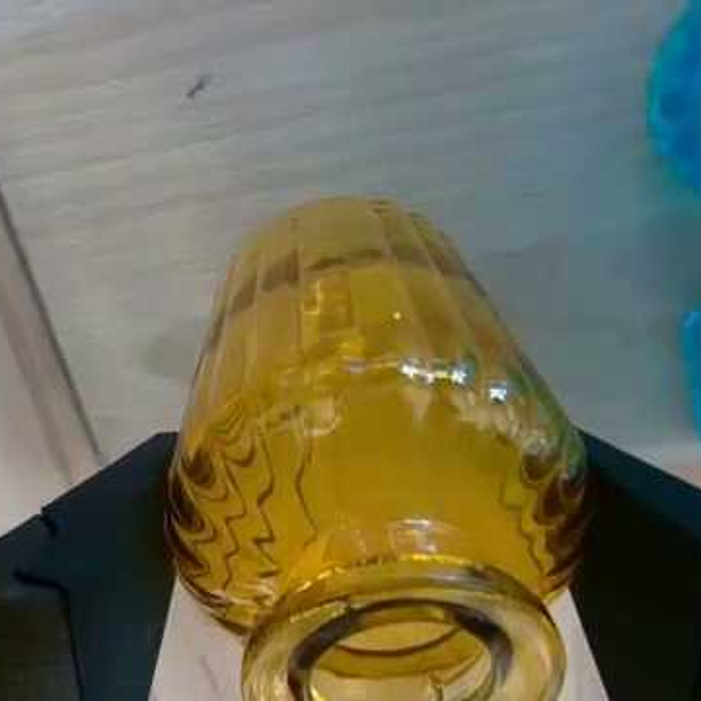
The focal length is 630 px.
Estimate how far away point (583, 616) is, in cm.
8.7
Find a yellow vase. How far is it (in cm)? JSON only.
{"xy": [376, 513], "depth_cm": 7.4}
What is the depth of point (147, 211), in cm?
17.5
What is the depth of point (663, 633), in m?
0.07
